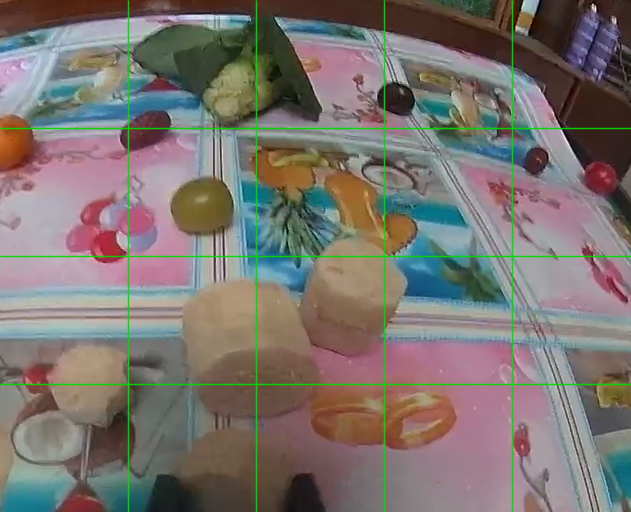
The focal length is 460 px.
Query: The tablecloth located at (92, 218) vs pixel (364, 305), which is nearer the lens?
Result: pixel (364, 305)
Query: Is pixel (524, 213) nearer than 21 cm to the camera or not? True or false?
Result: false
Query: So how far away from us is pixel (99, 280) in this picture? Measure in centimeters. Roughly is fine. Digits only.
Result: 16
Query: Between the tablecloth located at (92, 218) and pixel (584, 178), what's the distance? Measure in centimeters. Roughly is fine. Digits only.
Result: 38
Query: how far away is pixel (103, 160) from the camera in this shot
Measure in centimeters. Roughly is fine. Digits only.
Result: 22
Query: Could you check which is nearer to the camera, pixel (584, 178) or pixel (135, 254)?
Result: pixel (135, 254)
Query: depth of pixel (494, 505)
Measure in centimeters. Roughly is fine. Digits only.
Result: 13
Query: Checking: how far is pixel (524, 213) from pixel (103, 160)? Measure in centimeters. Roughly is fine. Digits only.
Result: 25
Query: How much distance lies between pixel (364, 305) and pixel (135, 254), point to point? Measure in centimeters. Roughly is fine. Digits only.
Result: 10
